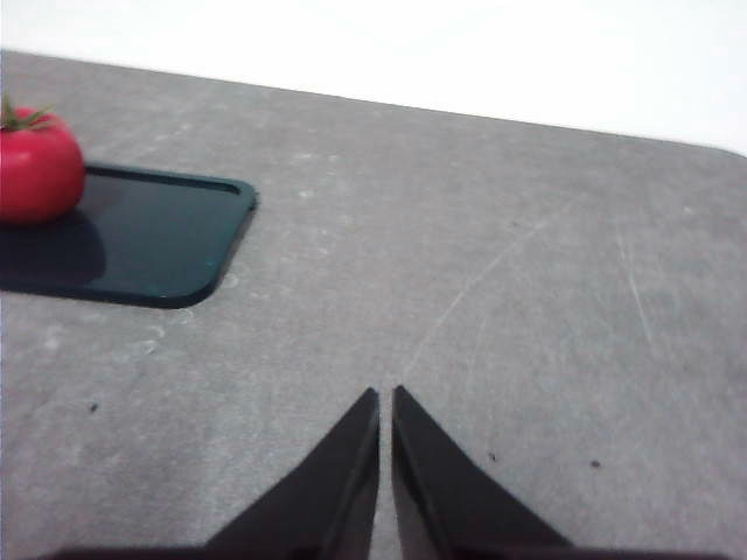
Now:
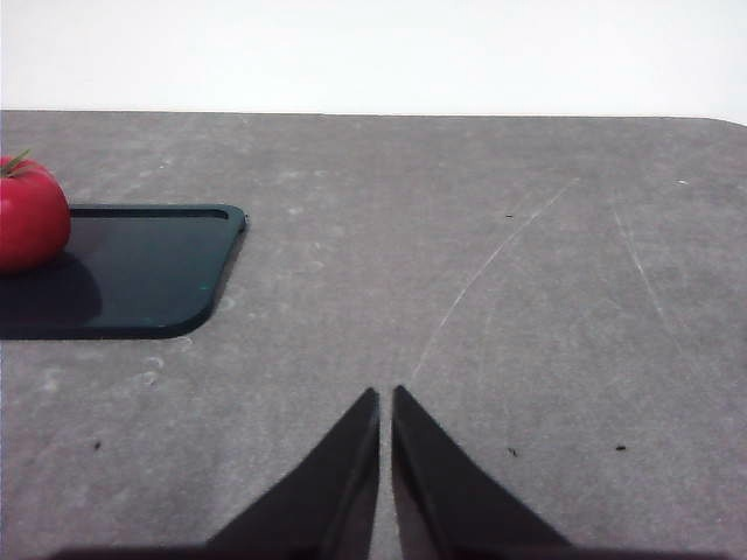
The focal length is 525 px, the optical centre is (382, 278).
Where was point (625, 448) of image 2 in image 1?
[599, 465]
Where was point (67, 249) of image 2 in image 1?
[78, 207]
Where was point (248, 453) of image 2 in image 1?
[238, 430]
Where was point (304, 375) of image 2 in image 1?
[299, 360]
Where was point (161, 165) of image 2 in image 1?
[177, 130]
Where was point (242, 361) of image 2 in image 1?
[240, 339]
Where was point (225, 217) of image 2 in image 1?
[236, 193]
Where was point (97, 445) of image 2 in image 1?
[94, 407]
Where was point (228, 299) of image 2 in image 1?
[232, 276]
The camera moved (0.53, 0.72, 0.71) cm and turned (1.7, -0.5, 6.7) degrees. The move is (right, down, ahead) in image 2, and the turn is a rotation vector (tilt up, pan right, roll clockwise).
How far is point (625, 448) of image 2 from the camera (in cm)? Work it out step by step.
In image 1: (599, 465)
Lens distortion: small
Without the rotation = (599, 465) rotated by (-1.7, 0.5, -6.7) degrees = (628, 456)
Shift in y = 456 - 448 = 8 px, too small to triangulate
Depth ≈ 25.6 cm
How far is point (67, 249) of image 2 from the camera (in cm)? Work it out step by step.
In image 1: (78, 207)
Lens distortion: small
Without the rotation = (78, 207) rotated by (-1.7, 0.5, -6.7) degrees = (80, 258)
Shift in x = 80 - 67 = 13 px
Pixels from centre = 80 - 382 = -302 px
Depth = (focal length × move right - pixels from centre × move ahead) / shift = (525 × 0.53 - (-302) × 0.71) / 13 = (278.25 - (-214.42)) / 13 = 492.67 / 13 = 37.9 cm
